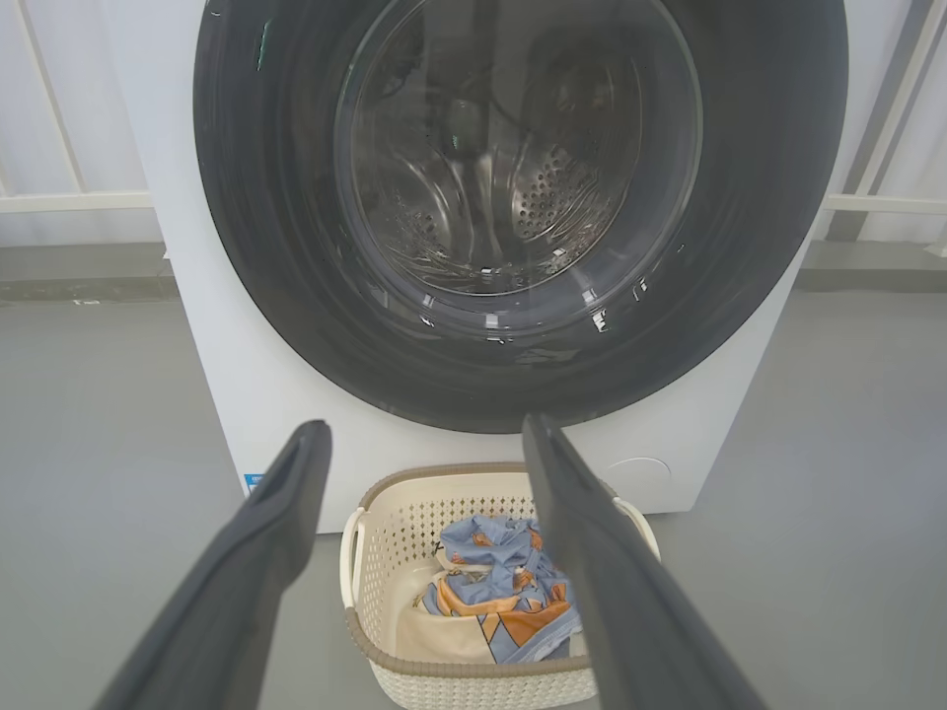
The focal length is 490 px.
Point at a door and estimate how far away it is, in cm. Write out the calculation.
Location: (757, 246)
Endpoints: (212, 216), (814, 216)
Size in the image = 814 - 212 = 602 px
True size ~ 45.8 cm
Depth = focal length * true size / size in the image = 490 * 45.8 / 602 = 37.3 cm
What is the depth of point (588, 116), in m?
0.401
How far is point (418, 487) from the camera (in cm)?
54.3
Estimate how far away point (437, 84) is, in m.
0.376
